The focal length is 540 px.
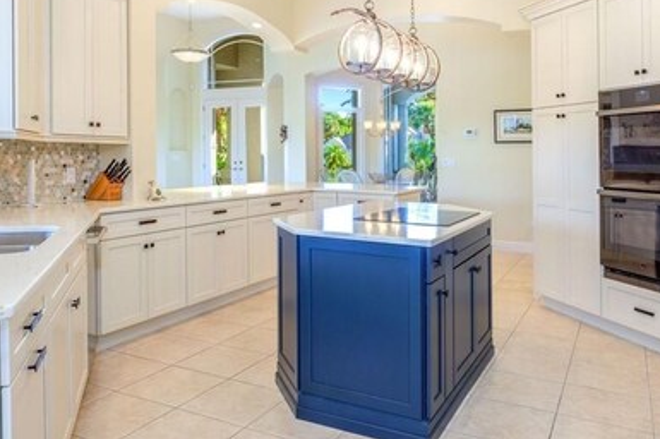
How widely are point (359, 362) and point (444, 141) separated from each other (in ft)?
17.6

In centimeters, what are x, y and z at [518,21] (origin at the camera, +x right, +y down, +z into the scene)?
(180, -190, 504)

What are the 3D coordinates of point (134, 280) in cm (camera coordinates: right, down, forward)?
(-131, 40, 364)

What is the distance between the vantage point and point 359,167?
438 inches

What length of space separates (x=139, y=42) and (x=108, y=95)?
54 centimetres

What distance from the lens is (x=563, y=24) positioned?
13.3ft

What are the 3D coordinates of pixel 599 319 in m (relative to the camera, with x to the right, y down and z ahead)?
(1.97, 0.72, 4.05)

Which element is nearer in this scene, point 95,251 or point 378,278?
point 378,278

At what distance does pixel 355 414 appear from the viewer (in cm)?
259

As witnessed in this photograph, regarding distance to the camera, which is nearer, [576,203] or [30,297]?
[30,297]

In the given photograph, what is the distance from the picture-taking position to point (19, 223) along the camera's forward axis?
2.71 meters

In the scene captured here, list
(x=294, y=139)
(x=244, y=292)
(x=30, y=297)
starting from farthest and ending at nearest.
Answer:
(x=294, y=139) > (x=244, y=292) > (x=30, y=297)

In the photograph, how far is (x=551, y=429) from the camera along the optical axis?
2616 millimetres

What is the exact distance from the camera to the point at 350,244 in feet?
8.28

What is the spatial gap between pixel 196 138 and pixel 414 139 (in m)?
4.34

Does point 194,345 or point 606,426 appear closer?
point 606,426

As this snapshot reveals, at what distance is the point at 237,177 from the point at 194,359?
6529 millimetres

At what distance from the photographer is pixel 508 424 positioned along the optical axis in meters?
2.67

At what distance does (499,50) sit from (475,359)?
5095 mm

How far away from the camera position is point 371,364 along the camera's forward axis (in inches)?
99.9

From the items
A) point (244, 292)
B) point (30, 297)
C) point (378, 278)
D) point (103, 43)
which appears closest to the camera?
point (30, 297)

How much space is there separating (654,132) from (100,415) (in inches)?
143

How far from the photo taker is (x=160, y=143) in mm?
9147
